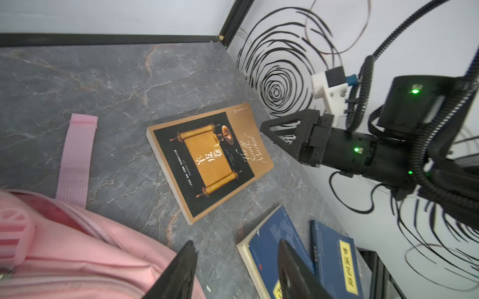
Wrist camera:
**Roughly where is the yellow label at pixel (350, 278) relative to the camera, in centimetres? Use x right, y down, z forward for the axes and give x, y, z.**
[24.1, 25.3, 35.7]

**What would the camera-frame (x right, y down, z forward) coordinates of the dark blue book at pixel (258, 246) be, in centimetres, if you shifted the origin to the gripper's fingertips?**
[3.4, 9.0, 17.2]

